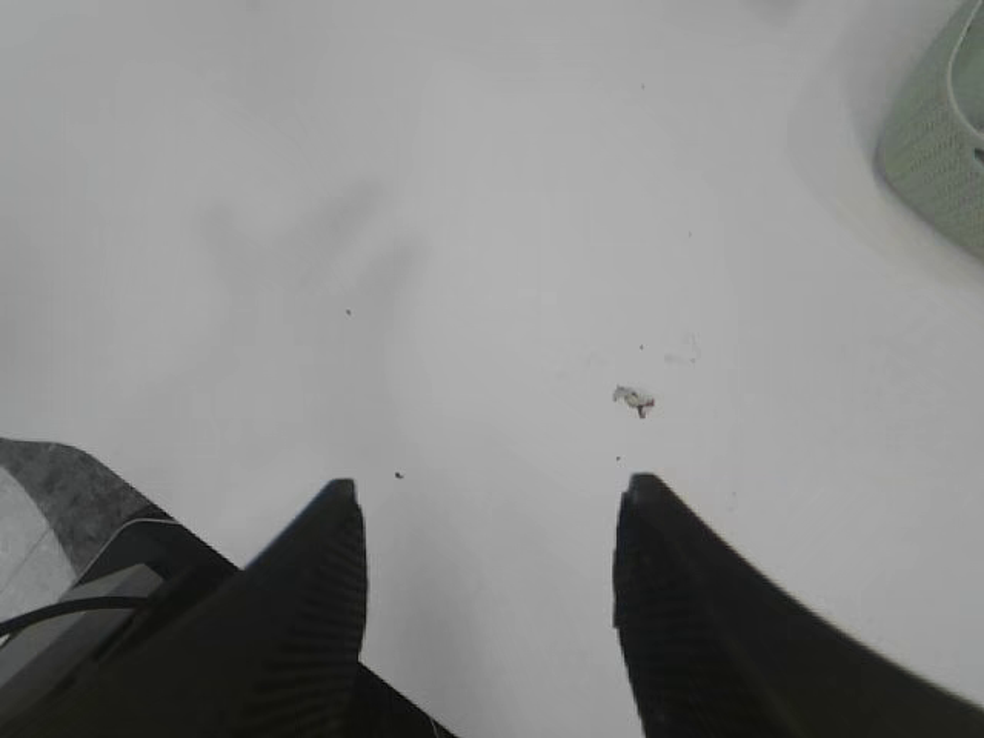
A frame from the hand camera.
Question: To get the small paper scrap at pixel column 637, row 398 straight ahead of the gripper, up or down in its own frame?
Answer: down

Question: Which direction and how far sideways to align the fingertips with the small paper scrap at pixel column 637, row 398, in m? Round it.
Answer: 0.09m to the right

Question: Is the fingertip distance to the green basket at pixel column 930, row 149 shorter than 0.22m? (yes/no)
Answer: no

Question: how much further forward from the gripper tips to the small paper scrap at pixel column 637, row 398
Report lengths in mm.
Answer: 281mm

